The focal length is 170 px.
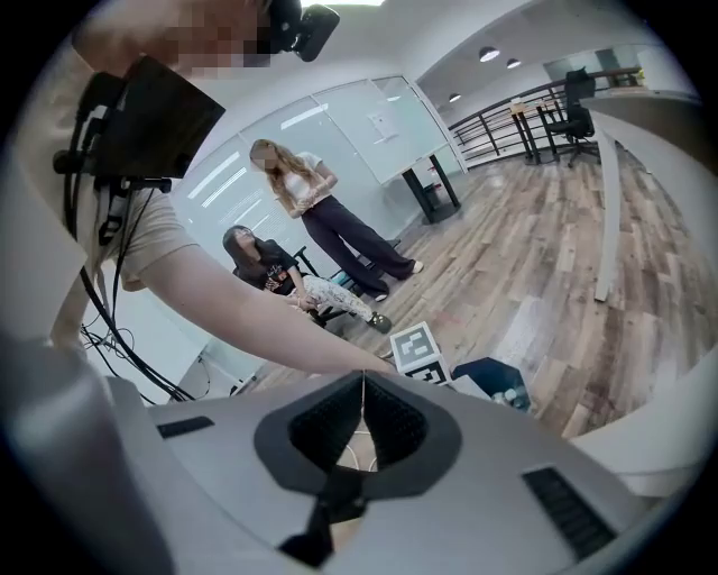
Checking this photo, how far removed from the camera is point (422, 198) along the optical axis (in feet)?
6.388

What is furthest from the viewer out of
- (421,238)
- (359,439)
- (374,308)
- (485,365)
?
(421,238)

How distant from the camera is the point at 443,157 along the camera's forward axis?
2.723m

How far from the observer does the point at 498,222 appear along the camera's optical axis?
1.217m

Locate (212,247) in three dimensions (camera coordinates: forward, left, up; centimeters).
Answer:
(161.2, 179.8, 48.4)

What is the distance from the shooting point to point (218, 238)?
1.621m

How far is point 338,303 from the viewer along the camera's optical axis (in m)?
1.224

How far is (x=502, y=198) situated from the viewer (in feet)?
4.691

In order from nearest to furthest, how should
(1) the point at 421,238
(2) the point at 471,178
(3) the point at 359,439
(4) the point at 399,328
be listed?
1. (3) the point at 359,439
2. (4) the point at 399,328
3. (1) the point at 421,238
4. (2) the point at 471,178

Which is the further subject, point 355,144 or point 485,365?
point 355,144

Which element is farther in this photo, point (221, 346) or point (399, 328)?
point (221, 346)

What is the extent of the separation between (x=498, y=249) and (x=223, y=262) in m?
2.755

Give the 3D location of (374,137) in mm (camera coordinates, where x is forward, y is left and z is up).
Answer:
(2075, -177, 2290)

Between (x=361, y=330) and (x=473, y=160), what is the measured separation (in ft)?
13.962

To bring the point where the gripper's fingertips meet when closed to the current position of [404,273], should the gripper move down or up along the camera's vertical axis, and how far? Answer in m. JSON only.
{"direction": "up", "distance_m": 0.184}

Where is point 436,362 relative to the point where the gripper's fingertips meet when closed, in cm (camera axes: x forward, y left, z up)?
(10.8, -11.1, -5.1)

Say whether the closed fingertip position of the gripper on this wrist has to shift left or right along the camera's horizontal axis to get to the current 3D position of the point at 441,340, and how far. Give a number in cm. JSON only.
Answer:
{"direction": "right", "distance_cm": 44.0}

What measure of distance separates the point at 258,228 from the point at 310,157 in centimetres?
112.5

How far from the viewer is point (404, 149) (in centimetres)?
230.8

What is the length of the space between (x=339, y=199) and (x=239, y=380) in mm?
2947

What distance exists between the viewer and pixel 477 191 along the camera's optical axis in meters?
1.926

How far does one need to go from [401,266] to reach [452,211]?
1252mm

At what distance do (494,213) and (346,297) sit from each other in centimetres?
163.2

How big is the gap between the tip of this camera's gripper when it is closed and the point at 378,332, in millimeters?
1177

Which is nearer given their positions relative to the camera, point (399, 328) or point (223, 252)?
point (399, 328)

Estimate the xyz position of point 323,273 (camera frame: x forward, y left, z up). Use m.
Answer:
(2.240, 0.523, 0.195)

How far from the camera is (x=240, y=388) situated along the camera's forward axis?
6.202 ft
